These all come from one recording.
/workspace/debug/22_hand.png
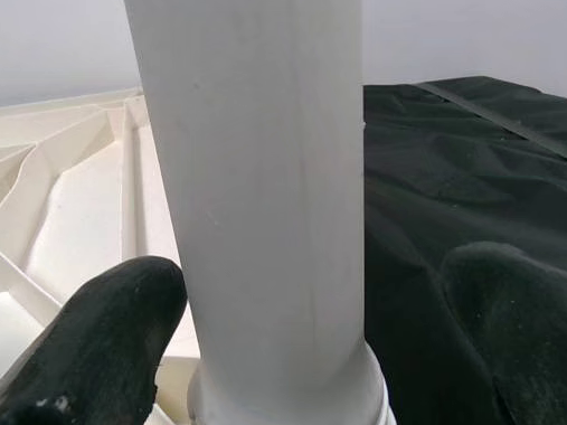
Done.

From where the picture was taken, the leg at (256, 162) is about 0.063m away.
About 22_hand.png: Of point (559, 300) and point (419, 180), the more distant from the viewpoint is point (419, 180).
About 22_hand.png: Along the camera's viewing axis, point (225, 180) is 0.066m out.
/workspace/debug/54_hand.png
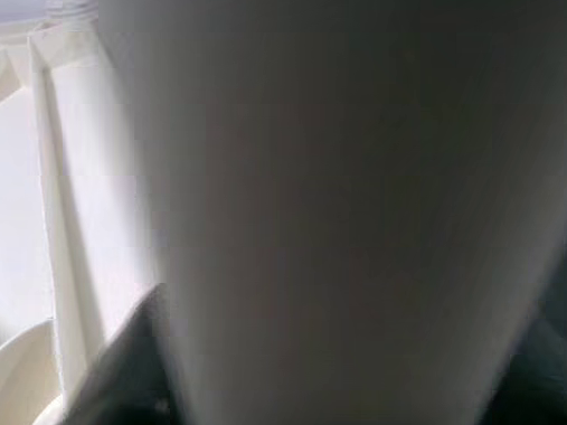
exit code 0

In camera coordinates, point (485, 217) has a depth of 0.056m.
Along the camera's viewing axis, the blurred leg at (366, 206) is 0.052m out.
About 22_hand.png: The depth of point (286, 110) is 0.059m.
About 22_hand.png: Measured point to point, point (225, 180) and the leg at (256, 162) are 0.006m apart.
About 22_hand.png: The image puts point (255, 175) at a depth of 0.064m.
